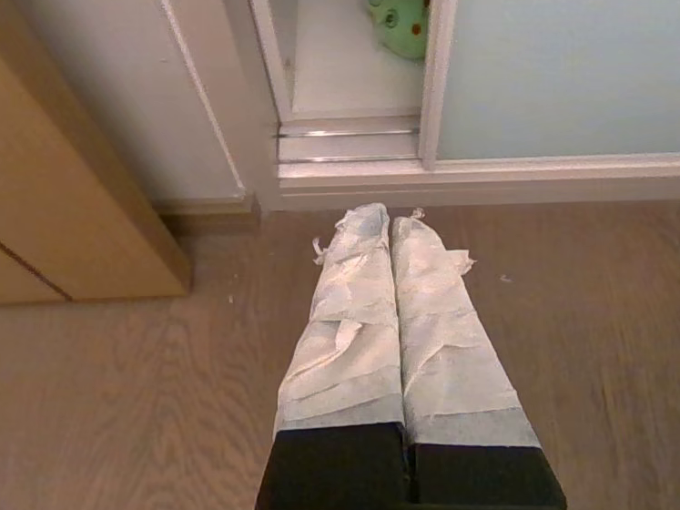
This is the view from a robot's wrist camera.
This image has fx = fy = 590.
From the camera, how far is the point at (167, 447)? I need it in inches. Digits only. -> 28.3
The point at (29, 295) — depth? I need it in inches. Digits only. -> 30.0
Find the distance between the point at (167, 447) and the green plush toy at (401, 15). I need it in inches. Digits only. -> 24.7
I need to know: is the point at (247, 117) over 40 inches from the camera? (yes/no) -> No.
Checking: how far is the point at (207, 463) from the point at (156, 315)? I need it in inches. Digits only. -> 8.3
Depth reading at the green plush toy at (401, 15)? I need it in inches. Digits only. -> 30.5
